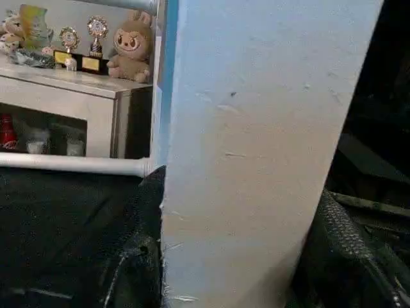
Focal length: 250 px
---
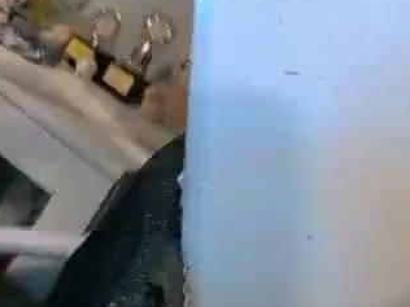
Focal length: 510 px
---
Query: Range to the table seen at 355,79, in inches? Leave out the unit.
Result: 2.9
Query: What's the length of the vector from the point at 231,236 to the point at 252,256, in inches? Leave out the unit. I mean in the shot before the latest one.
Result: 0.4
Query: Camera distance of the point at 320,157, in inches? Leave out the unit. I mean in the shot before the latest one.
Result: 2.6
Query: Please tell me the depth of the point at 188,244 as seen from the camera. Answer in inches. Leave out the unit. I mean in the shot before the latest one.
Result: 2.8
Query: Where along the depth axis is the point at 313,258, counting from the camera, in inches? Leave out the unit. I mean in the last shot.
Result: 3.1
